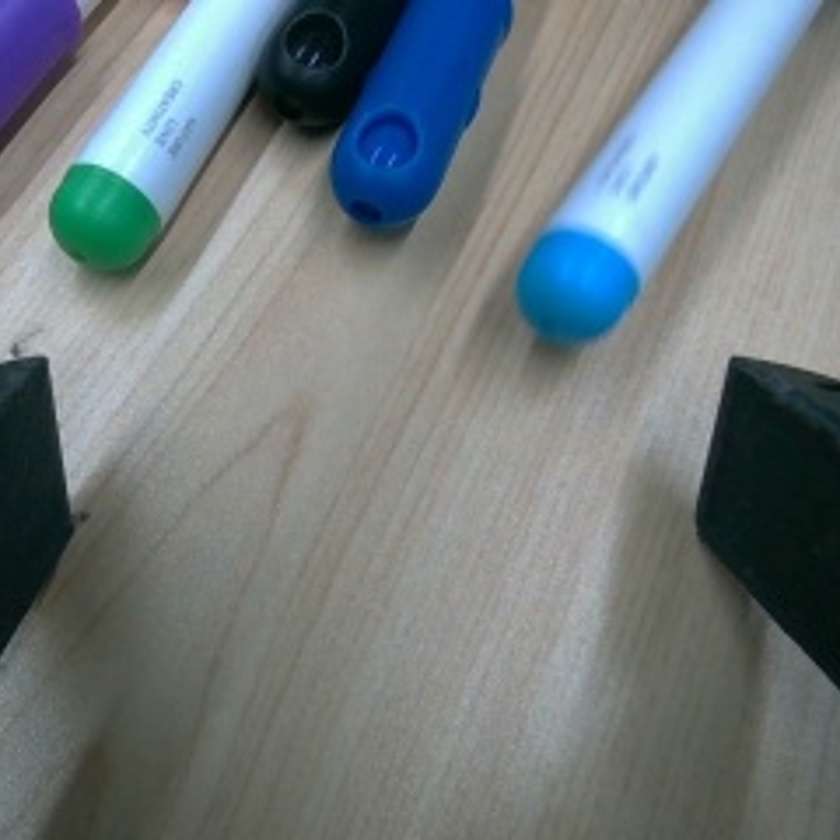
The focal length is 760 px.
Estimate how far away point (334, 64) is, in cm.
11.3
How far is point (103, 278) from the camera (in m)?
0.114
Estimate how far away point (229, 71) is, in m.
0.115
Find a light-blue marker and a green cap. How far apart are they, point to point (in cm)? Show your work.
Light-blue marker: at (593, 257), depth ≈ 9.6 cm
Green cap: at (103, 218), depth ≈ 10.3 cm
Gap across the image ≈ 6.4 cm
Depth gap = 10.3 - 9.6 = 0.7 cm
Total distance = √(gap across the image² + depth gap²) = √(6.4² + 0.7²) = 6.4 cm
